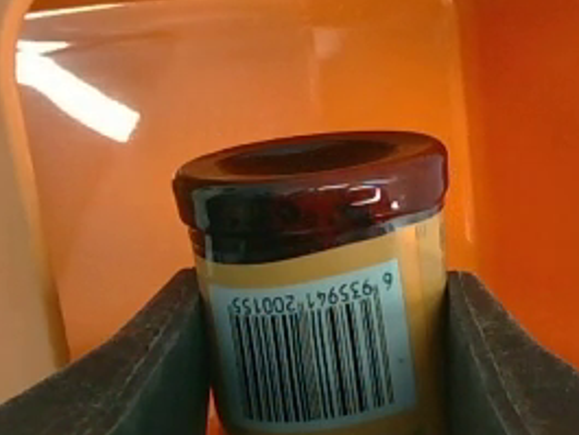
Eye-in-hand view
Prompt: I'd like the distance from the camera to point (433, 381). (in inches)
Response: 5.1 inches.

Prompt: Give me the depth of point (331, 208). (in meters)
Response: 0.118 meters.

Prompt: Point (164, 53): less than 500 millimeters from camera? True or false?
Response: True.

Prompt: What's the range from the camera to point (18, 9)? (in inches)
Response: 5.3 inches.

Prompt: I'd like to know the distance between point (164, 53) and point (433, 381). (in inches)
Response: 7.0 inches.

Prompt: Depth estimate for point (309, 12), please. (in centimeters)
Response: 30.3 centimeters.

